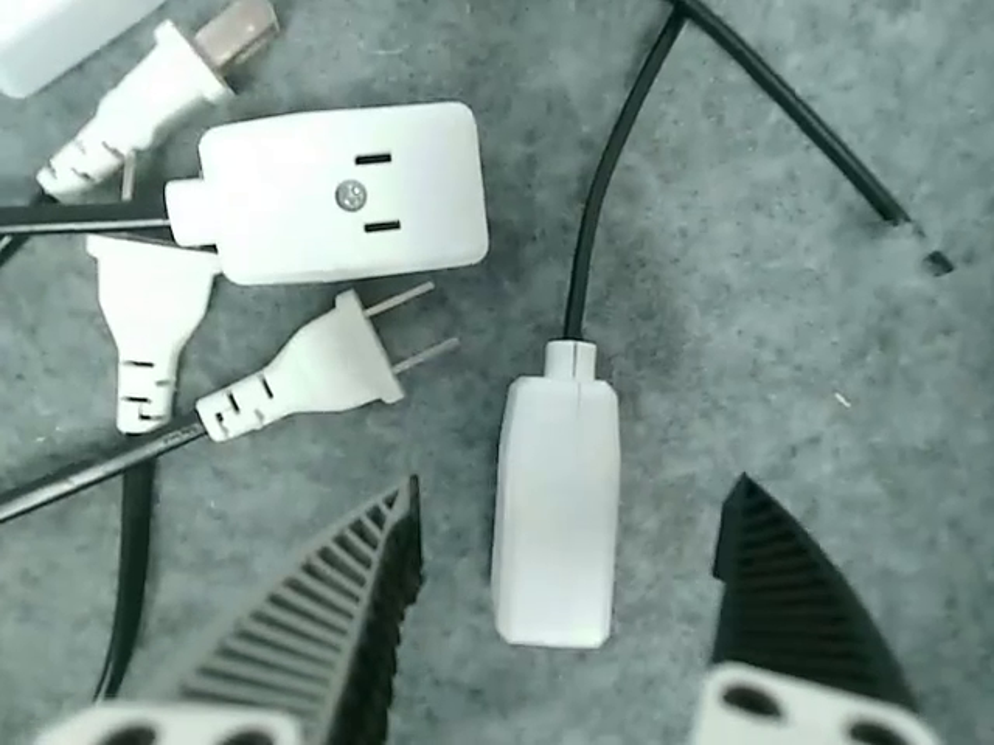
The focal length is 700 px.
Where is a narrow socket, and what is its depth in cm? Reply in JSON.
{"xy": [558, 511], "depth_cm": 13.4}
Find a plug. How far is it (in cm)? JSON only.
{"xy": [319, 374], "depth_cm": 14.0}
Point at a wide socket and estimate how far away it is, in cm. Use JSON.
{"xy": [336, 188], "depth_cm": 13.1}
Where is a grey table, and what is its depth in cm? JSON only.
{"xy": [809, 357], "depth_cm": 16.5}
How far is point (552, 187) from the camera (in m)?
0.15
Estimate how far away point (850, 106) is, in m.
0.16
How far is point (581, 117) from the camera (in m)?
0.15
